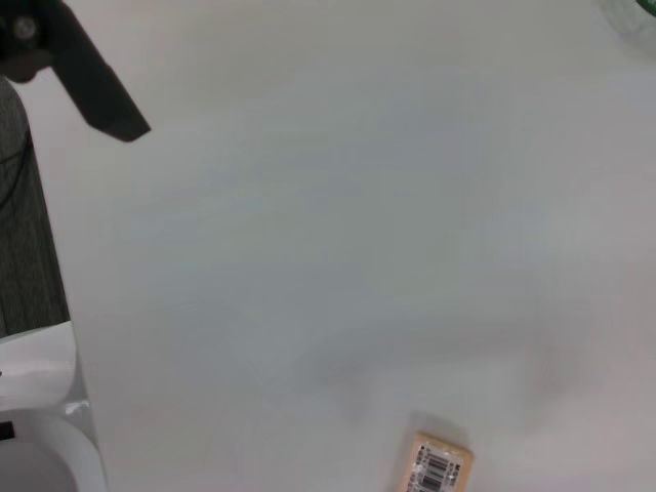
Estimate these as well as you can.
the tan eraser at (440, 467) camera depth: 22.9 cm
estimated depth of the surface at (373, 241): 25.6 cm
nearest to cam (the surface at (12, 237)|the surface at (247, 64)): the surface at (247, 64)
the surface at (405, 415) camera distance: 24.3 cm
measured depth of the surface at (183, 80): 27.8 cm
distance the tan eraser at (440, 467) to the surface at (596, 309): 8.6 cm
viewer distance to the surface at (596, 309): 24.3 cm
